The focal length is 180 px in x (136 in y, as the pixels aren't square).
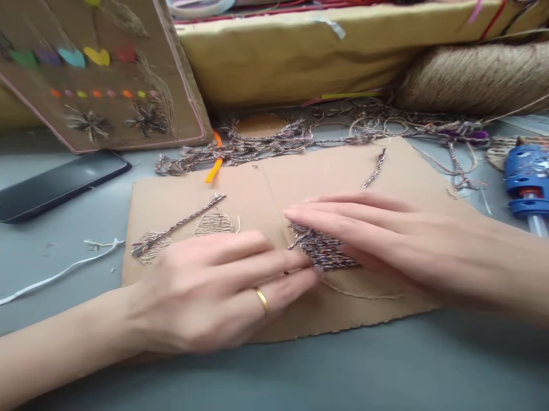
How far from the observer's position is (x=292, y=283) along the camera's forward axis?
3.91 inches

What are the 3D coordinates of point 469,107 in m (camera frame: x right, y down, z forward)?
(0.235, -0.158, 0.218)

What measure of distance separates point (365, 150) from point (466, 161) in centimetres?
11.9

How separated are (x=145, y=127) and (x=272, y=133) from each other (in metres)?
0.166

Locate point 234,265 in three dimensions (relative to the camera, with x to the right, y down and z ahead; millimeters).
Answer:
(-20, 41, 92)

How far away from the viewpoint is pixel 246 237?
0.325 ft

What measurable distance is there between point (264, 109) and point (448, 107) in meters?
0.250

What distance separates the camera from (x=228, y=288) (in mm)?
84

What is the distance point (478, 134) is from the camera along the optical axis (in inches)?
8.49

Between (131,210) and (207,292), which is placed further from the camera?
(131,210)

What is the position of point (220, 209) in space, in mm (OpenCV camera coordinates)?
(-55, 6, 183)

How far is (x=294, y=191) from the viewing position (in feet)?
0.628

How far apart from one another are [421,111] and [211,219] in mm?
327

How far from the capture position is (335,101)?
0.284m

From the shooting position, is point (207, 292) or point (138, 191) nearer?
point (207, 292)

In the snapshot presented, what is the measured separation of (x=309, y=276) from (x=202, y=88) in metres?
0.315

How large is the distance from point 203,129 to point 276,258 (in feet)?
0.800

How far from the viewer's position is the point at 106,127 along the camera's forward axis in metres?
0.235

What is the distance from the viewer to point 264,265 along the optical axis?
0.094 metres

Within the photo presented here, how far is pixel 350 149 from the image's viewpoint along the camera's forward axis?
0.219 meters
